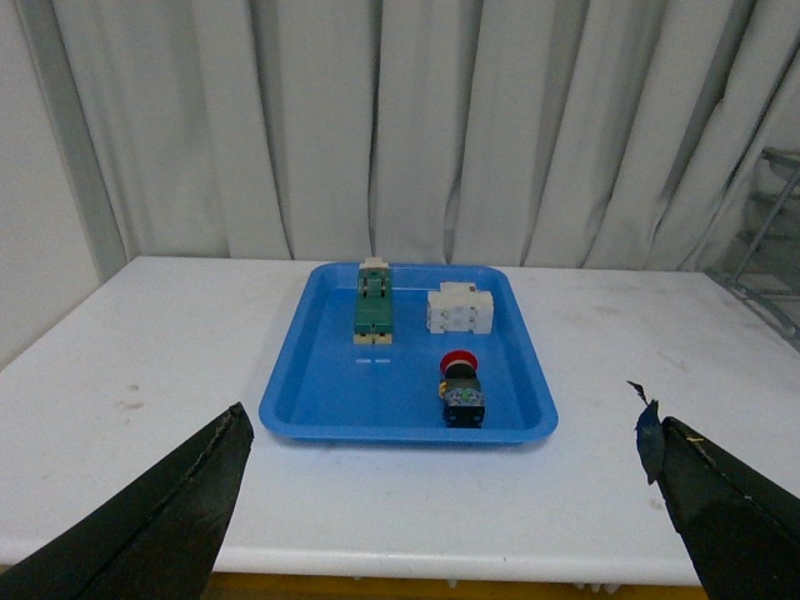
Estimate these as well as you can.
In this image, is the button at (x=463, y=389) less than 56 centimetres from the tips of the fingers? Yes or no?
yes
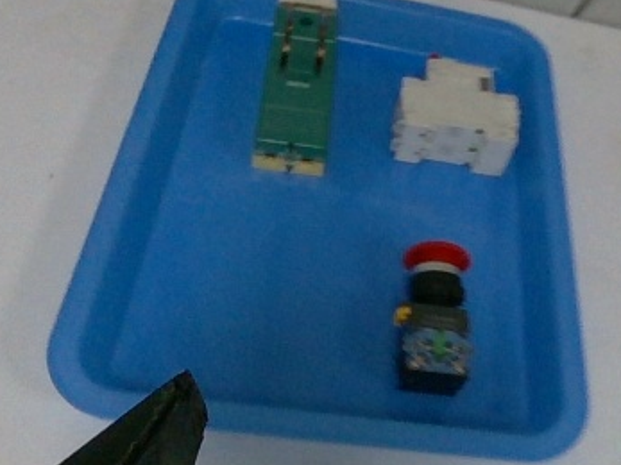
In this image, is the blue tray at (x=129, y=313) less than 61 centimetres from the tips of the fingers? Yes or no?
yes
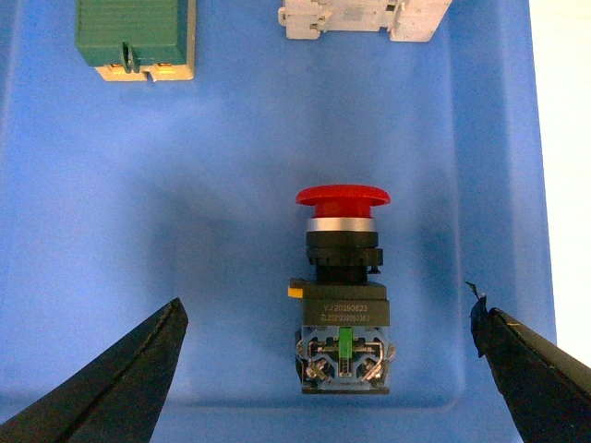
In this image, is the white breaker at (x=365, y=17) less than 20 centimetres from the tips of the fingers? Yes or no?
yes
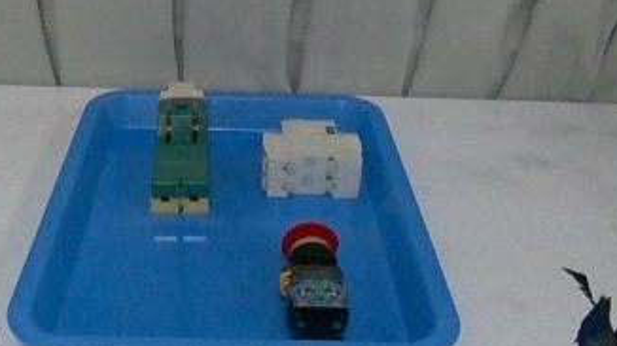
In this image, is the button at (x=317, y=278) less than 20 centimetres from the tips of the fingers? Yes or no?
no
